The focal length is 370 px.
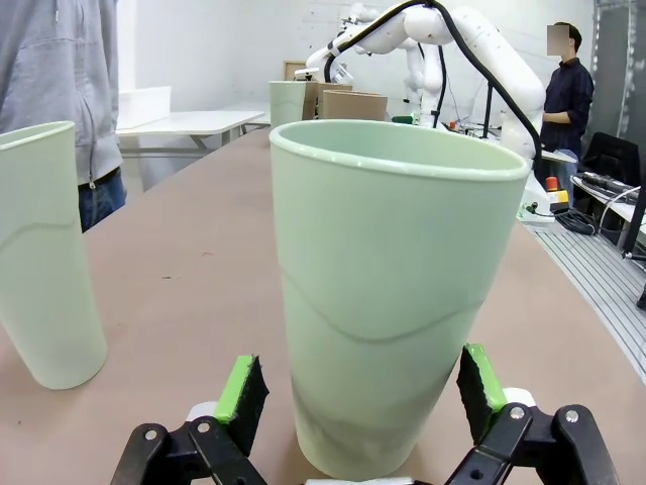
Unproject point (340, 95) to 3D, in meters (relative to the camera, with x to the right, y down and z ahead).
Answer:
(0.021, -0.191, 0.429)

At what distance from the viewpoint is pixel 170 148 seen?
4.586 feet

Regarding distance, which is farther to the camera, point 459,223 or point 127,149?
point 127,149

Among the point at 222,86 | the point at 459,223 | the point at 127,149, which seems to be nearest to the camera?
the point at 459,223

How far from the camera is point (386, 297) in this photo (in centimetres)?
9.7

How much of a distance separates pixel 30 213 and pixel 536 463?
23.1cm

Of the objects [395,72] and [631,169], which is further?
[395,72]

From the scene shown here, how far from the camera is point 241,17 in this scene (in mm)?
3131

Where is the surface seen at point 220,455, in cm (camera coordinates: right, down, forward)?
(-2.5, 5.0, 7.7)

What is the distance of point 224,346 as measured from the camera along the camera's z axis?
25.1 cm

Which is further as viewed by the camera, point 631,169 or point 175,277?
point 631,169

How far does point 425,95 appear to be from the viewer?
1.943 metres

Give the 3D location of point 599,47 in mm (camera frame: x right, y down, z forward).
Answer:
(2933, -2140, 2668)

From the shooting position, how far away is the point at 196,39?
7.562ft

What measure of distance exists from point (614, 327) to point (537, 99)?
0.555 metres

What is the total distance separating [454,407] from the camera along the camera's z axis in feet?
0.680

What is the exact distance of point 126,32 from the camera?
157.3 centimetres

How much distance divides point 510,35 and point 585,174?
2.804 meters

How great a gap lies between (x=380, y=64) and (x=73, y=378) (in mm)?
3569

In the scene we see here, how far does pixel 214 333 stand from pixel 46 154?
17.3 centimetres

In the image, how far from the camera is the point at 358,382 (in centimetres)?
11.7

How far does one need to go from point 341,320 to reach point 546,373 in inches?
8.54

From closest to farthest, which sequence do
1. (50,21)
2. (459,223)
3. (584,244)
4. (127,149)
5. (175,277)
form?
(459,223) → (175,277) → (50,21) → (584,244) → (127,149)
